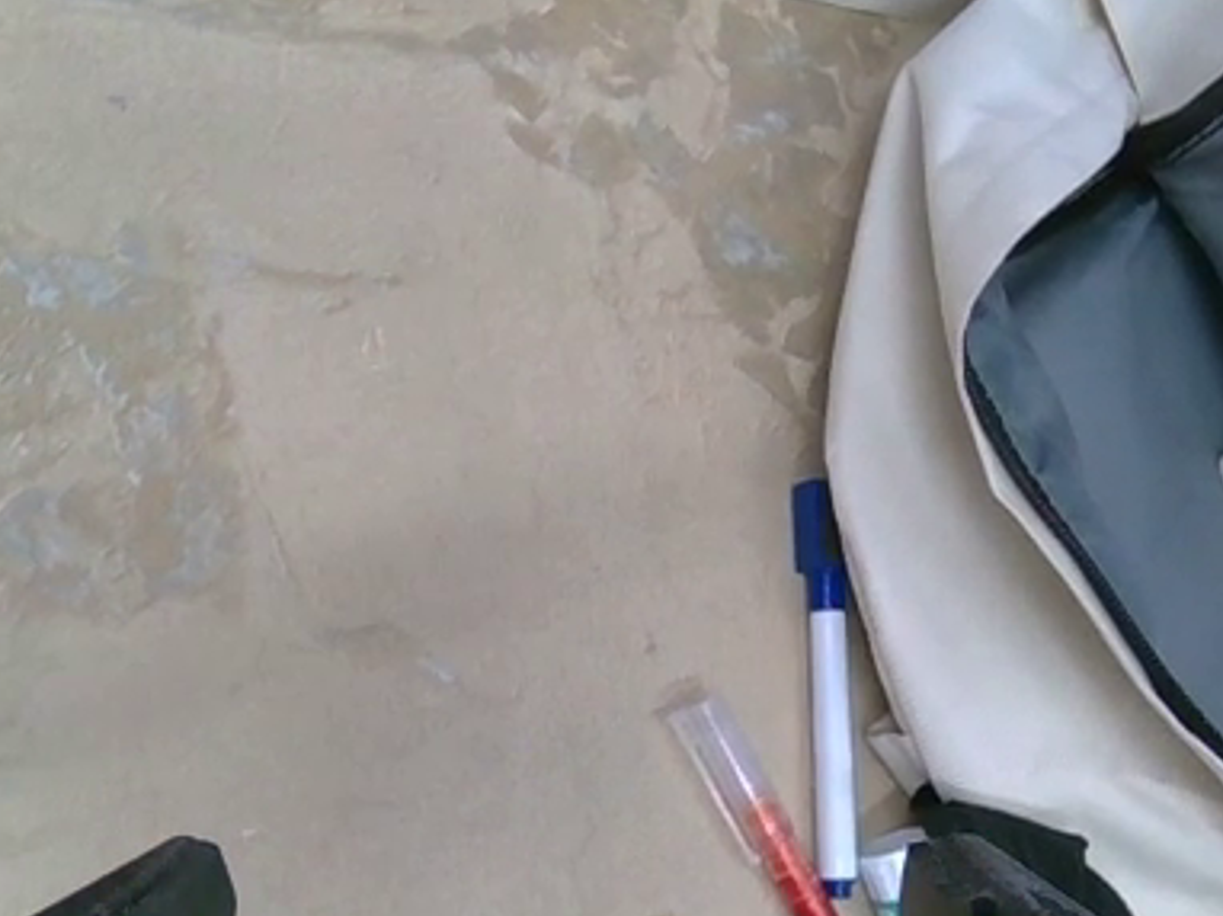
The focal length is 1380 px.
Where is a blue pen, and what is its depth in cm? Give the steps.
Position in the image: (818, 536)
Edge pixels: (815, 482), (843, 894)
Apparent size = √((843 - 815)² + (894 - 482)²) = 413 px
True size ≈ 10.2 cm
Depth = focal length · true size / apparent size = 1380 · 10.2 / 413 = 34.1 cm
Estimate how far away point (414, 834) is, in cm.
30.0
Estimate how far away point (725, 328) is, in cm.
35.1
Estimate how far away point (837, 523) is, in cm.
34.7
